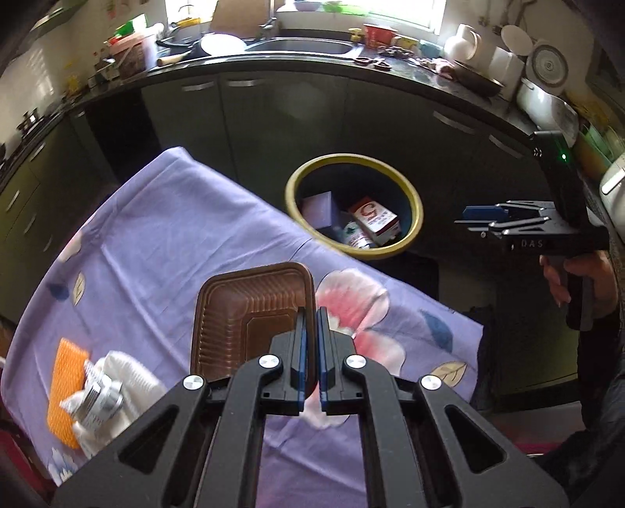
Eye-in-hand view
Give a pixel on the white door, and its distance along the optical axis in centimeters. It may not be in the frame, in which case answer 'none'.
none

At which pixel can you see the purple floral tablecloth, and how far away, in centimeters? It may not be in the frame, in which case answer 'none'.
(164, 235), 27.2 centimetres

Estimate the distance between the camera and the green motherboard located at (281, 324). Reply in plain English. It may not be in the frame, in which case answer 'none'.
none

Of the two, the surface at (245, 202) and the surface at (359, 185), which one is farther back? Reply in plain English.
That's the surface at (359, 185).

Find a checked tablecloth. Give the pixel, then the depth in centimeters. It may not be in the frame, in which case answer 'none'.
none

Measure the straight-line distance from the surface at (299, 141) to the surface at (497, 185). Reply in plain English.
Somewhere around 67.7 centimetres.

